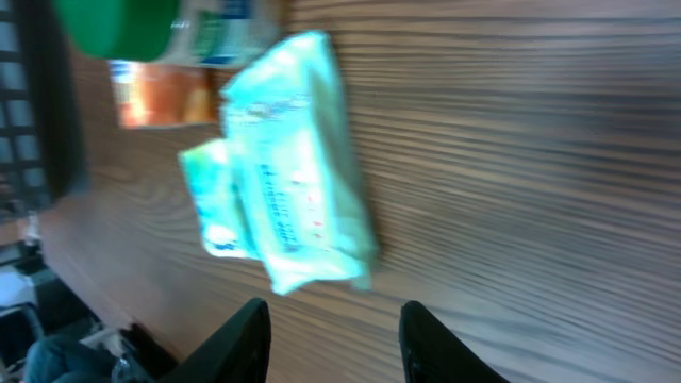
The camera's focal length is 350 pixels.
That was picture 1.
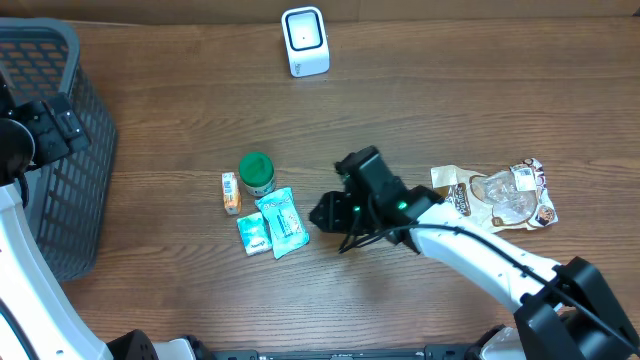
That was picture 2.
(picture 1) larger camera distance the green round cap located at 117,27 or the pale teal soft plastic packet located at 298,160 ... the pale teal soft plastic packet
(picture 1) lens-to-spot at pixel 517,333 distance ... 14.5 cm
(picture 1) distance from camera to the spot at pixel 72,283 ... 57.0 cm
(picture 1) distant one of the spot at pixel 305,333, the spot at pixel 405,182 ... the spot at pixel 305,333
